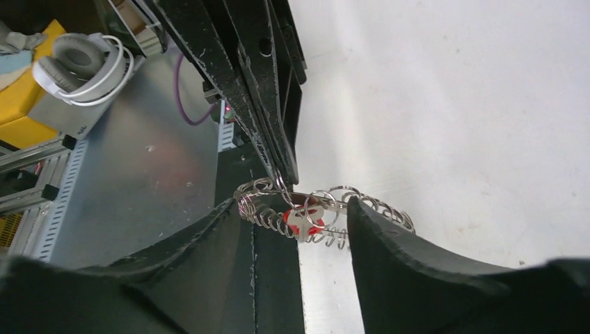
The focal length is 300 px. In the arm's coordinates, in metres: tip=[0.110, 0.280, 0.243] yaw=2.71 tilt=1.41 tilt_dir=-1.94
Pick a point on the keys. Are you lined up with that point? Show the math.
Keys: at (307, 221)
Where the gripper would land if lowered vertically: (317, 232)
Offset right in the picture ≈ -0.005 m
Offset up in the picture ≈ 0.006 m
Picture right, in the arm's axes = (cos(yaw), sin(yaw)) = (cos(2.71), sin(2.71)) = (-0.908, 0.418)
Picture up, in the arm's axes = (-sin(yaw), cos(yaw)) = (-0.418, -0.908)
Move = offset right × picture right + offset up × picture up = -0.005 × (-0.908, 0.418) + 0.006 × (-0.418, -0.908) = (0.002, -0.008) m
Goal = tip + move = (0.110, 0.280) + (0.002, -0.008) = (0.112, 0.272) m
Distance to move = √(0.002² + (-0.008)²) = 0.008 m
Lined up (within 0.02 m)? 0.008 < 0.02, so yes
